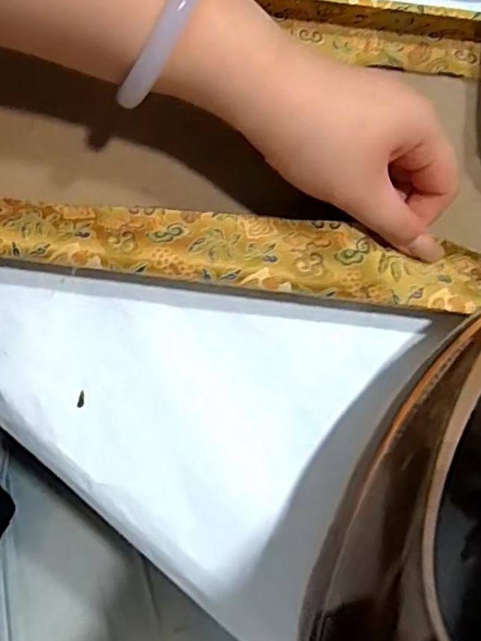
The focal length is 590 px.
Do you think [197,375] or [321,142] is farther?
[197,375]

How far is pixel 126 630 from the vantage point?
1.561 ft

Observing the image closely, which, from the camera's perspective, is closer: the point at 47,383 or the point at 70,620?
the point at 47,383

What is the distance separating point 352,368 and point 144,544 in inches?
5.60

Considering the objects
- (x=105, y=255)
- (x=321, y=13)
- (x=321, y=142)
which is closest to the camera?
(x=321, y=142)

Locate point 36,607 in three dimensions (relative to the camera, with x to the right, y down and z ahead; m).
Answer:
(-0.141, 0.187, 0.446)

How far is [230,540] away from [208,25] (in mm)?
253

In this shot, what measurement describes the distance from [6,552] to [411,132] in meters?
0.39

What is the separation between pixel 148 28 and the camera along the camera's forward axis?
22.9 cm

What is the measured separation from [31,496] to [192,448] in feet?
0.63

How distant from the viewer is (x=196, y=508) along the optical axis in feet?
1.10

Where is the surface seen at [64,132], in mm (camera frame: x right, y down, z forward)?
(-101, -107, 317)

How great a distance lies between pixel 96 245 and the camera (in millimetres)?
294

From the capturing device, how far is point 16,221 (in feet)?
0.96

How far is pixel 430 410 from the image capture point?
29.2cm

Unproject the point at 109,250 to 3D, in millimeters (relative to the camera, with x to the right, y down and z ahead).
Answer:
(-67, -36, 295)

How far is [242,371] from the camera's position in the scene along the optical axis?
339mm

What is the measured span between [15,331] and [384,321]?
7.97 inches

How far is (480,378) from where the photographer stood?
0.29 m

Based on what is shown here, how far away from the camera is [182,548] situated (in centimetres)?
33.7

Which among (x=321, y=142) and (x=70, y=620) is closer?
(x=321, y=142)

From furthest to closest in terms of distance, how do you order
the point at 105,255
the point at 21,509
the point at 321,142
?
the point at 21,509
the point at 105,255
the point at 321,142

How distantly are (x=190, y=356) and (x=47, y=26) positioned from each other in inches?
7.37
